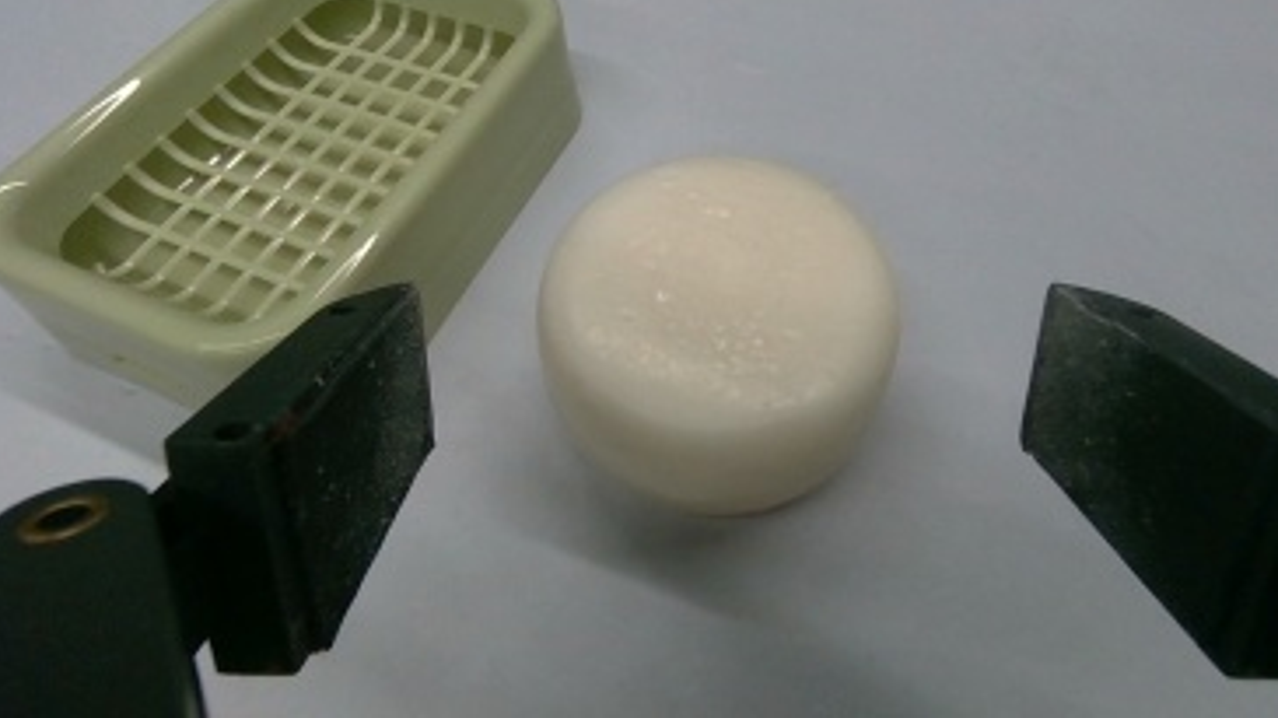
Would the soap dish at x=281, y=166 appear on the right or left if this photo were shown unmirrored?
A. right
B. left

B. left

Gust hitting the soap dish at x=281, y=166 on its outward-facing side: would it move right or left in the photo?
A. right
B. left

A. right

